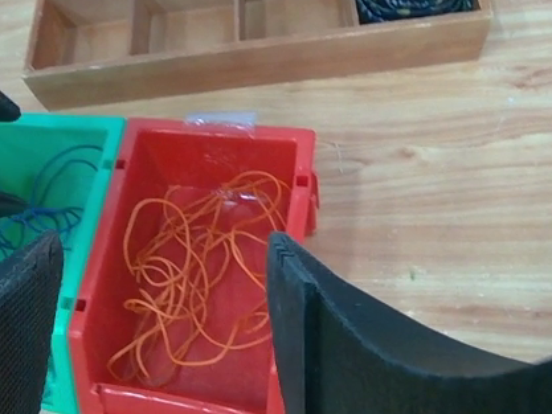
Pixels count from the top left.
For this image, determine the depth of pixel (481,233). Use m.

About 0.387 metres

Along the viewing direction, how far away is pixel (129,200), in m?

About 0.345 metres

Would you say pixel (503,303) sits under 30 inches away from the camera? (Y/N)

Y

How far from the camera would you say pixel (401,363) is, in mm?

About 70 millimetres

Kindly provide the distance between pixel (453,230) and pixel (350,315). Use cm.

About 31.3 centimetres

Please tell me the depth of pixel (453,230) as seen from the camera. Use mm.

About 390 millimetres

